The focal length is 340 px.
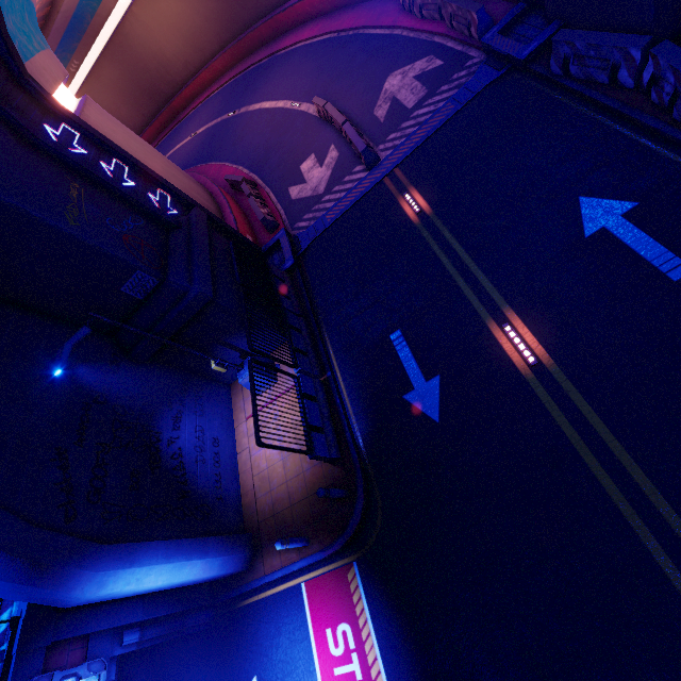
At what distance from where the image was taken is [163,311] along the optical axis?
1009 centimetres

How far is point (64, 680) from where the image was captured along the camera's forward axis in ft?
23.1

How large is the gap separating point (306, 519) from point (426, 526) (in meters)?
3.40

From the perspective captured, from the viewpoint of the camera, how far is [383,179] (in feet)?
42.2

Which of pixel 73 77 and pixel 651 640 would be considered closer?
pixel 651 640

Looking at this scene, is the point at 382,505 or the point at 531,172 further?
the point at 531,172

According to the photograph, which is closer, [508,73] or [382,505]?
[382,505]

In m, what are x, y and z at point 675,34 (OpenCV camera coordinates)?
(7.81, -7.14, 7.95)

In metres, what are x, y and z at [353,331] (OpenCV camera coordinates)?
(0.43, -0.29, 11.05)

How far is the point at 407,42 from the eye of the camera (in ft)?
50.2

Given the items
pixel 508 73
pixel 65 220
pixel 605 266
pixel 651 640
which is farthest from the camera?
pixel 508 73

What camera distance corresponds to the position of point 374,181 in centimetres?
1306

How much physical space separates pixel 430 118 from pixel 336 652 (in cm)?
1629

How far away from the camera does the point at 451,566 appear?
7.09 metres

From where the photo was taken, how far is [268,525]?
10.1 m

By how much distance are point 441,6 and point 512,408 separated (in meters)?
16.1

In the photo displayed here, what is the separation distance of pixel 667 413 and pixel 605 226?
13.8 ft

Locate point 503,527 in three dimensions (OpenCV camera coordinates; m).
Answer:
(3.26, 3.73, 6.80)

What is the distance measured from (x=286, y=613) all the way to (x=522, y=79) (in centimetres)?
1691

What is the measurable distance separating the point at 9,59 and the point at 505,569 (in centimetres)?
1677

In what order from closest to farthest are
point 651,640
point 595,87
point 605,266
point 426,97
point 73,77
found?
point 651,640 < point 605,266 < point 595,87 < point 426,97 < point 73,77

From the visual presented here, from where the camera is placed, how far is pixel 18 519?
259 inches

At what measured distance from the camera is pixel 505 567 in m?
6.55
